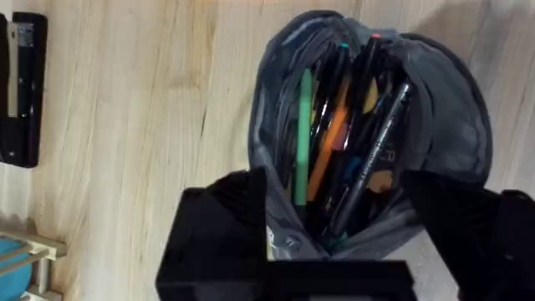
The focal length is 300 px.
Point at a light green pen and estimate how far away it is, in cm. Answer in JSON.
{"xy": [303, 125], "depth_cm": 25.0}
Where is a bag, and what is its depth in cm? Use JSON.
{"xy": [452, 117], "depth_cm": 19.7}
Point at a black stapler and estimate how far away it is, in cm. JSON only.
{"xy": [20, 88], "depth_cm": 36.1}
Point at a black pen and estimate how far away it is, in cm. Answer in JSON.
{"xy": [370, 160], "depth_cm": 24.7}
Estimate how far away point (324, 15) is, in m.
0.213
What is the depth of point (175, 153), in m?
0.330
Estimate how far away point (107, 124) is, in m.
0.350
